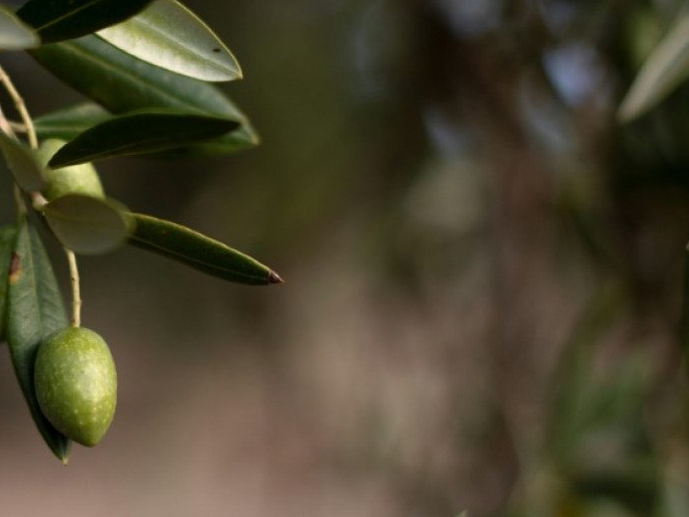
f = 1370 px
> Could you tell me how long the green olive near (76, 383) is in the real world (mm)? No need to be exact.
around 21 millimeters
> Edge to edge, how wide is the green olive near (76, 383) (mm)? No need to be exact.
around 15 millimeters
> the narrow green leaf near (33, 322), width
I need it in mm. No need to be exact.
around 11 millimeters
